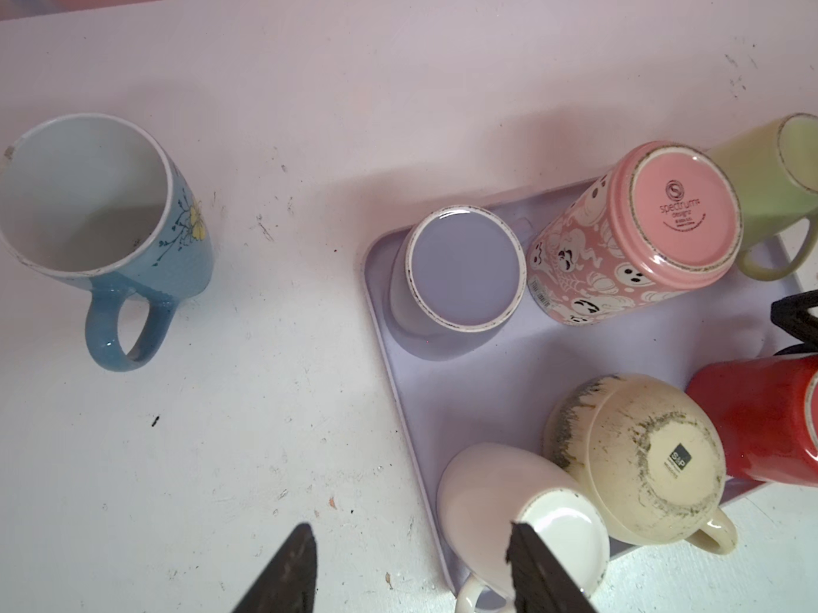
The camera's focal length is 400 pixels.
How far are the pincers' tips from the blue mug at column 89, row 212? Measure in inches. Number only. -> 10.8
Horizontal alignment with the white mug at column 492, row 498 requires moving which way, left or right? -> right
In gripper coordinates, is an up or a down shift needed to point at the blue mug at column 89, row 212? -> up
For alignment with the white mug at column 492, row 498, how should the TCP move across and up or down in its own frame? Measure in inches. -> right by 1.8; down by 3.5
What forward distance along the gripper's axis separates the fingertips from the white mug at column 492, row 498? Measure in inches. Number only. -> 3.7
